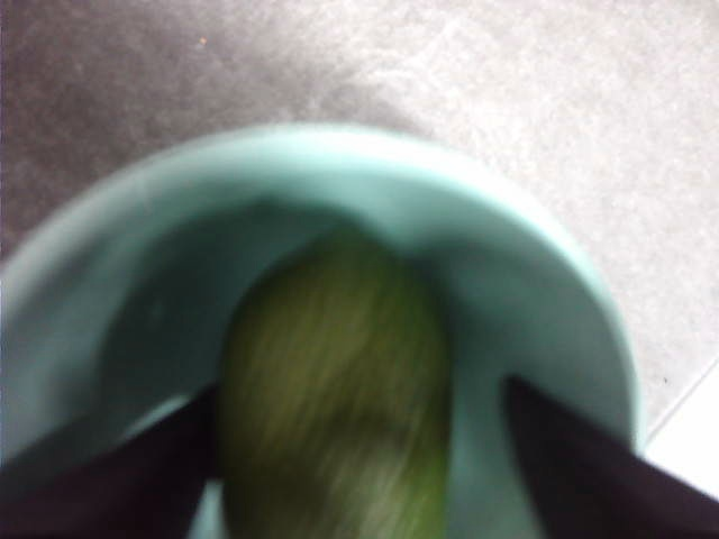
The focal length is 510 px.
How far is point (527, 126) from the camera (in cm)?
15.1
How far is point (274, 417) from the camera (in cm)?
9.0
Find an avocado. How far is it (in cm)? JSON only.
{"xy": [338, 393], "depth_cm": 9.0}
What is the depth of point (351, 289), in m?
0.098
